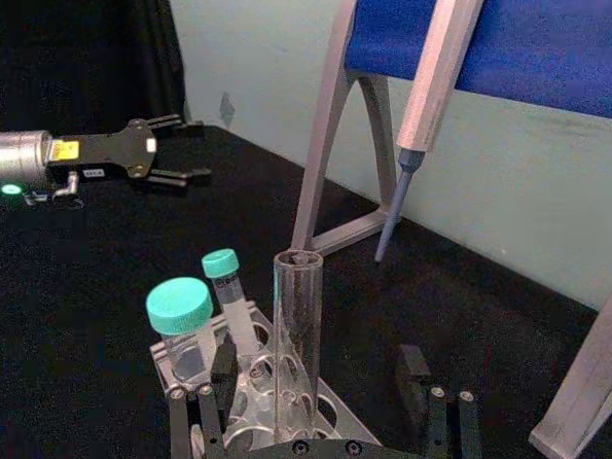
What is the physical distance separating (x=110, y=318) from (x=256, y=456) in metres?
0.34

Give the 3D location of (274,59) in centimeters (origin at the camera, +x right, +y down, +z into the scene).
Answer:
(-5.3, -28.3, 67.1)

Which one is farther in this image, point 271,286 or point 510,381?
point 271,286

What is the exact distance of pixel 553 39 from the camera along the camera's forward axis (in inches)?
9.40

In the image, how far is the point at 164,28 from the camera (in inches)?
35.84

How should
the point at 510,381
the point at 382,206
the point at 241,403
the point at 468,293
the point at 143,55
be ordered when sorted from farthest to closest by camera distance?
the point at 143,55, the point at 382,206, the point at 468,293, the point at 510,381, the point at 241,403

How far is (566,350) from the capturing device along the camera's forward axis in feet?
1.12

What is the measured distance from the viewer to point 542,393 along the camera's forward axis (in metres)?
0.31

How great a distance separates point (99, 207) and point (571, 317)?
0.60 metres

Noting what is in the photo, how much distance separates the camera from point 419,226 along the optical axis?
1.703 feet

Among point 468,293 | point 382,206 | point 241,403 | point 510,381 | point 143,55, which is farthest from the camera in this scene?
point 143,55

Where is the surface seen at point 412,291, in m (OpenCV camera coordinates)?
(0.108, 0.063, 0.412)

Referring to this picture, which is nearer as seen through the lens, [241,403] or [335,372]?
[241,403]

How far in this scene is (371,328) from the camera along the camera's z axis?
0.37 metres

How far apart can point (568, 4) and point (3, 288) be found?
0.55m

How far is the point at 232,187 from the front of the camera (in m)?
0.63

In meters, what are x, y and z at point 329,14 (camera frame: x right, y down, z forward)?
(0.031, -0.286, 0.538)

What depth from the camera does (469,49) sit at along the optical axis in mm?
277

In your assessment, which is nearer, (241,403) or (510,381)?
(241,403)

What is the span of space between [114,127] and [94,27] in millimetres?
219

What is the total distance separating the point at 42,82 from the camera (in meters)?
0.85

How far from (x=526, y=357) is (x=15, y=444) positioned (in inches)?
15.41

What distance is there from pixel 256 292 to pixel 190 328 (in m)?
0.20
